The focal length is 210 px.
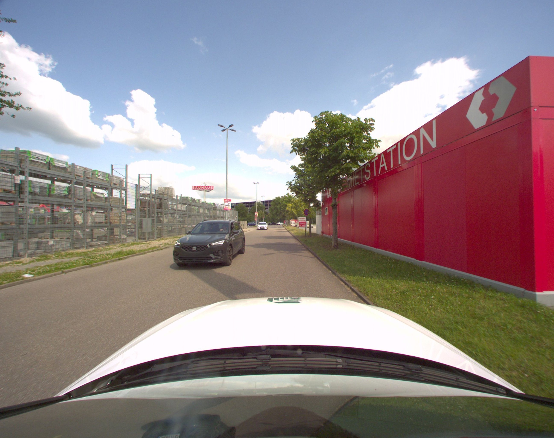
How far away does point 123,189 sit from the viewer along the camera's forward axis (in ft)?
47.4

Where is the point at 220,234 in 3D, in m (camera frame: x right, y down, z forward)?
(-2.14, 0.57, 7.97)

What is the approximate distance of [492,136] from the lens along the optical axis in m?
3.53

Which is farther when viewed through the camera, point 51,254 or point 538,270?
point 51,254

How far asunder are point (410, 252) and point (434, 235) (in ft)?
3.45

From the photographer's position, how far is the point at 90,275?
657 cm

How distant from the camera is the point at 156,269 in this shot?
23.6 feet

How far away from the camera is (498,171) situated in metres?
3.42

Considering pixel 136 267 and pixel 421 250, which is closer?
pixel 421 250

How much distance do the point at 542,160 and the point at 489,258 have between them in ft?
5.46

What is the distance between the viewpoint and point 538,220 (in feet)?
10.0

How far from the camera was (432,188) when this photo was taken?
194 inches

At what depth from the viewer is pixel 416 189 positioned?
550 centimetres

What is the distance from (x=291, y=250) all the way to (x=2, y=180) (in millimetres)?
12130

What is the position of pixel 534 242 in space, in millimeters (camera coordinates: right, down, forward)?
(3833, 341, 3008)

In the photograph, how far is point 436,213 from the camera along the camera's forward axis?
4803mm

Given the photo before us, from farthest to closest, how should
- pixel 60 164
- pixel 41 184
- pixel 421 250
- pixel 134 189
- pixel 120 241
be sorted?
1. pixel 134 189
2. pixel 120 241
3. pixel 60 164
4. pixel 41 184
5. pixel 421 250

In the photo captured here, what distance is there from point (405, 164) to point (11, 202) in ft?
52.2

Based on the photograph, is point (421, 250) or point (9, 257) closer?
point (421, 250)

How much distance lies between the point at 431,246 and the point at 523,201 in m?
2.10

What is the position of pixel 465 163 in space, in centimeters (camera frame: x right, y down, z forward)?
(374, -109, 403)

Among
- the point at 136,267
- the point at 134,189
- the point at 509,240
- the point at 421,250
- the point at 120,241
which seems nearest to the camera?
the point at 509,240

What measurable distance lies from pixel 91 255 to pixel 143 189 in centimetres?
753
